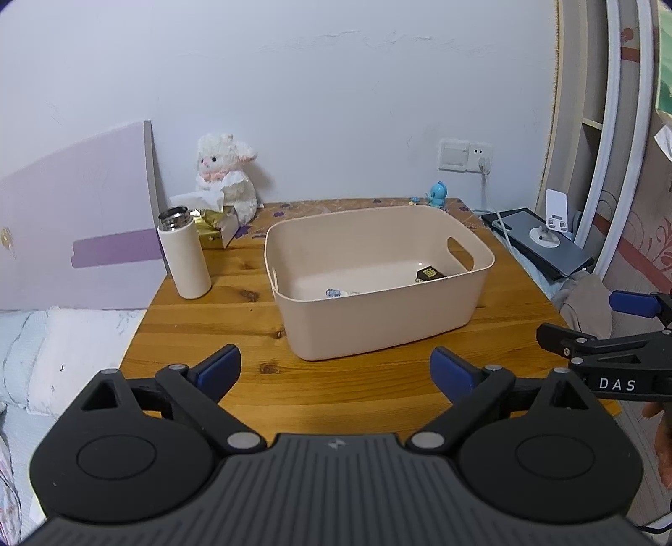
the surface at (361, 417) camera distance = 13 inches
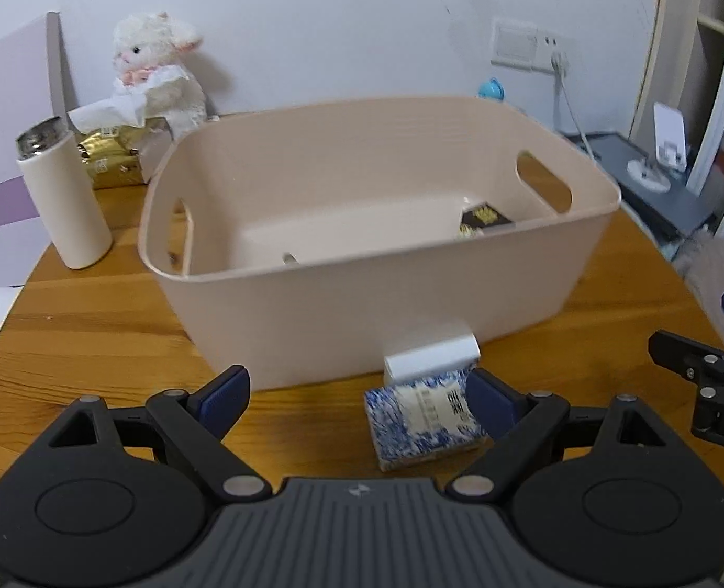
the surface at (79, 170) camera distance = 11 inches
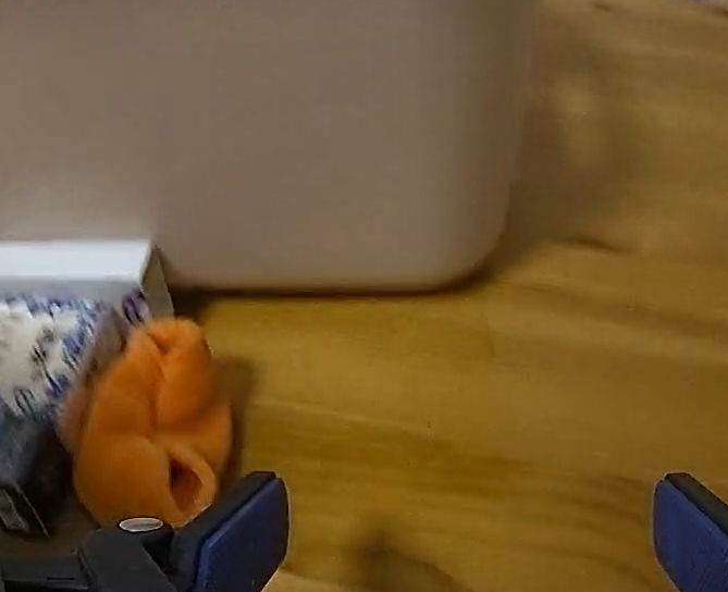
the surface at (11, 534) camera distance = 8 inches
